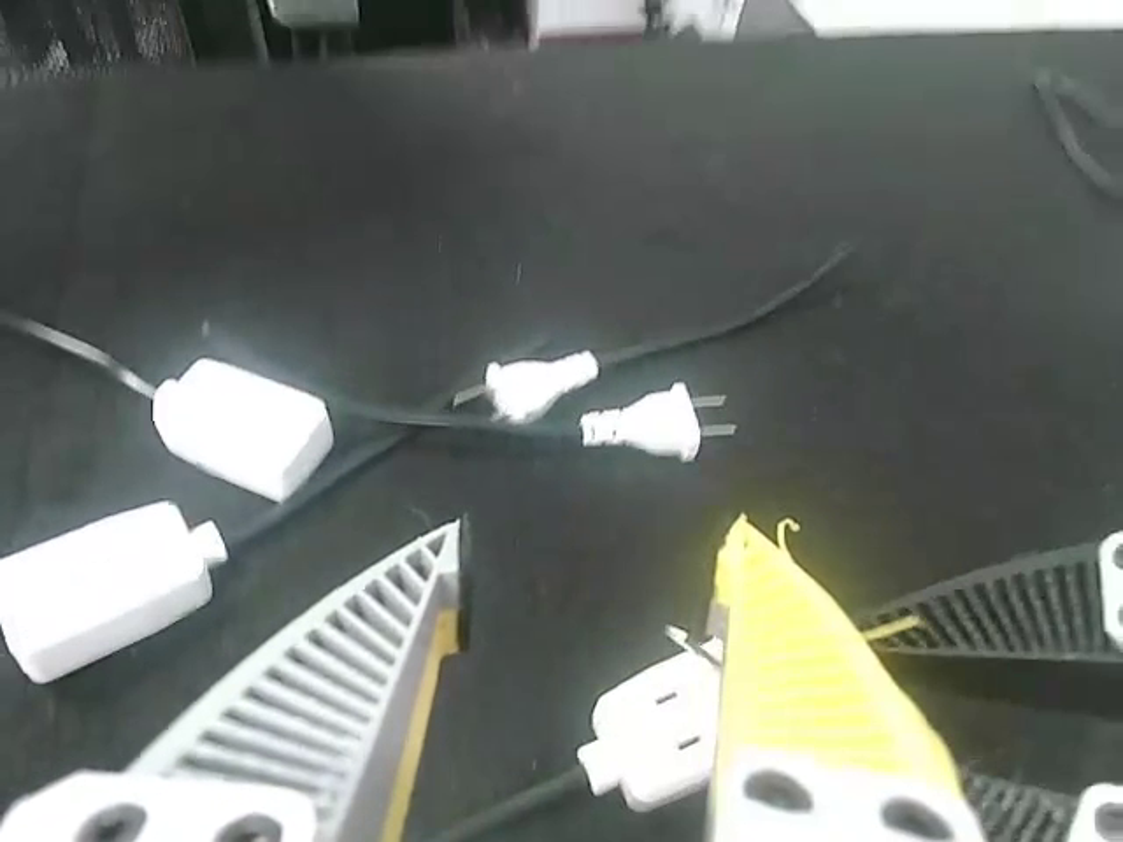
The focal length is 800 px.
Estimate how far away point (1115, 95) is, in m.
0.43
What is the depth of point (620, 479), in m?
0.26
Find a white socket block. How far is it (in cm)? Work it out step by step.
Pixel: (251, 430)
Opposite edges: (157, 393), (321, 459)
Span in the image = sqrt((321 - 157)^2 + (459 - 393)^2) = 177 px
Physical span: about 5.5 cm
Distance from the camera = focal length * physical span / span in the image = 800 * 5.5 / 177 = 24.9 cm
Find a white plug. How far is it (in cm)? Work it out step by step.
Pixel: (523, 386)
Opposite edges: (489, 396), (586, 383)
Span in the image = sqrt((586 - 489)^2 + (396 - 383)^2) = 98 px
Physical span: about 3.5 cm
Distance from the camera = focal length * physical span / span in the image = 800 * 3.5 / 98 = 28.6 cm
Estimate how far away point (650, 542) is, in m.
0.25
